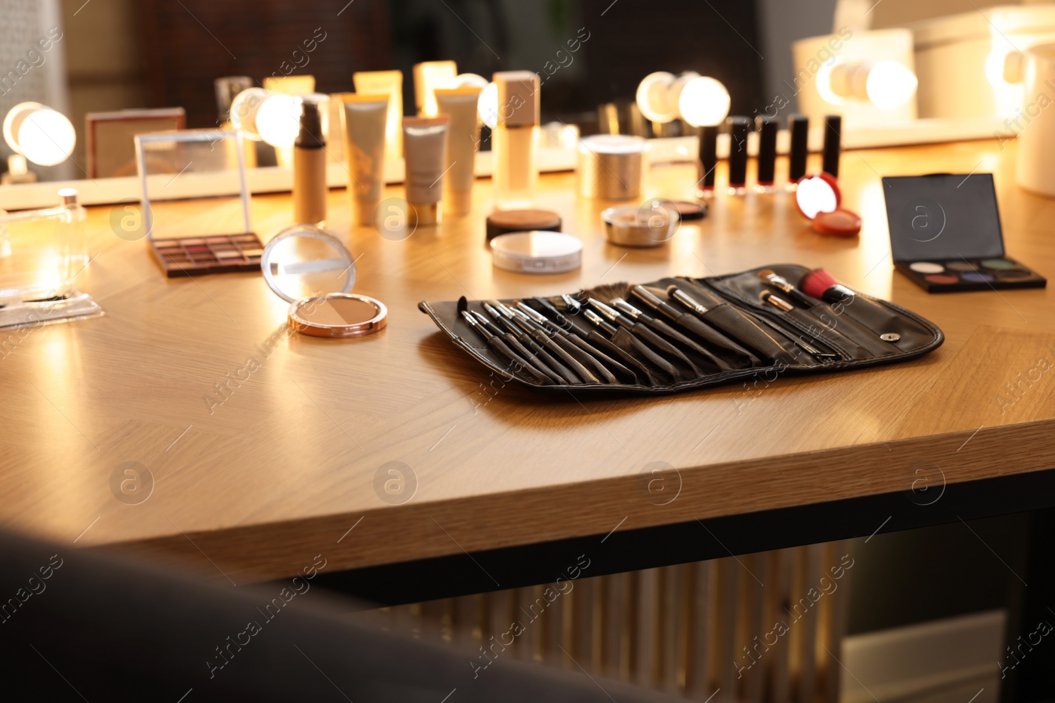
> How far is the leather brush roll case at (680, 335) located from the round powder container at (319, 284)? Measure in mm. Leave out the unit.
283
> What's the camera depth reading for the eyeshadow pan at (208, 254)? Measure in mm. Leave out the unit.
1233
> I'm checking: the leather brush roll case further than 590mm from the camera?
Yes
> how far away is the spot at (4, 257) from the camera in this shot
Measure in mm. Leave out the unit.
1098
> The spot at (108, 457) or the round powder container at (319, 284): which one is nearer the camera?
spot at (108, 457)
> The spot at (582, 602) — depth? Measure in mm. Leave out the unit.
1428
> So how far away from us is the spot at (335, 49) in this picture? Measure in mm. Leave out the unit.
1474
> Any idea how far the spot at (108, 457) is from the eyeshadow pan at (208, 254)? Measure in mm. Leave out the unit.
352
